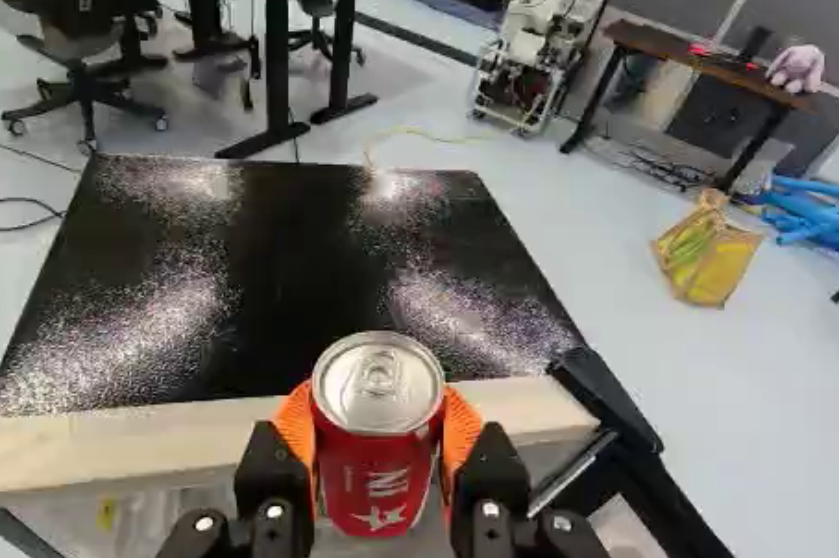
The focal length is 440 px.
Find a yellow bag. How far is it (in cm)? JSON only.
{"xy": [705, 254], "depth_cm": 180.6}
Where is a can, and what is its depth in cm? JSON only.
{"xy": [376, 379], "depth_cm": 18.6}
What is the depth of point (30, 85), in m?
2.160
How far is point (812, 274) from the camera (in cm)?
226.5
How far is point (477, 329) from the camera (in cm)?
39.9
